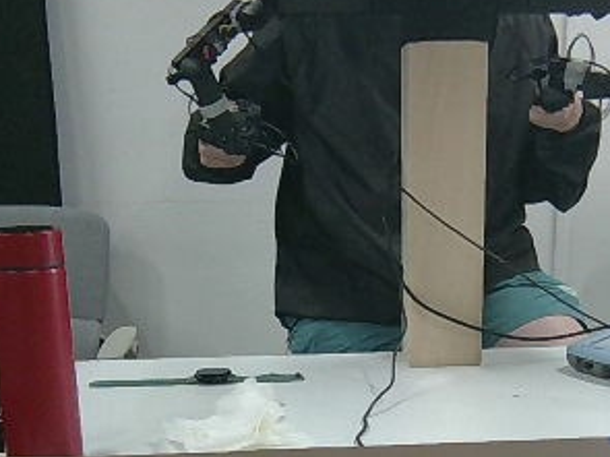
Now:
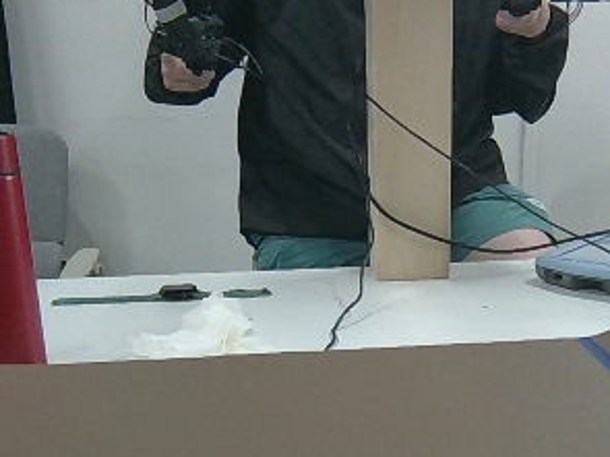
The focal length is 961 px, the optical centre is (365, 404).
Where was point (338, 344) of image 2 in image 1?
[369, 432]
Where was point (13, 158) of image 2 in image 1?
[58, 252]
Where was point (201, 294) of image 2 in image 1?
[235, 378]
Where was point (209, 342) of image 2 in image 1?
[242, 428]
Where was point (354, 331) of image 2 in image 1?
[386, 419]
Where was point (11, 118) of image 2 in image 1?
[57, 201]
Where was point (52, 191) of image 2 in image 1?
[93, 271]
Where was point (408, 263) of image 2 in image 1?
[440, 350]
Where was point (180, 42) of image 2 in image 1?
[222, 132]
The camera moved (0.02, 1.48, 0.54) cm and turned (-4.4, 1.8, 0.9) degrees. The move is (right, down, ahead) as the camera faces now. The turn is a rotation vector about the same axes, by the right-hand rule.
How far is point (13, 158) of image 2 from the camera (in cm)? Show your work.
Match in image 1: (58, 252)
Lens distortion: small
Corrected for the turn = (58, 252) rotated by (4.4, -1.8, -0.9) degrees = (16, 178)
Parallax in y = 178 − 158 = 20 px
Pixels from centre = 178 − 404 = -226 px
Depth = (focal length × move down − pixels from centre × move ahead) ÷ parallax = (961 × 1.48 − (-226) × 0.54) ÷ 20 = (1422.28 − (-122.04)) ÷ 20 = 1544.32 ÷ 20 = 77.2 cm
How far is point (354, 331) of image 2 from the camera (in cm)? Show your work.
Match in image 1: (386, 419)
Lens distortion: small
Corrected for the turn = (386, 419) rotated by (4.4, -1.8, -0.9) degrees = (355, 345)
Parallax in y = 345 − 331 = 14 px
Pixels from centre = 345 − 404 = -59 px
Depth = (focal length × move down − pixels from centre × move ahead) ÷ parallax = (961 × 1.48 − (-59) × 0.54) ÷ 14 = (1422.28 − (-31.86)) ÷ 14 = 1454.14 ÷ 14 = 103.9 cm
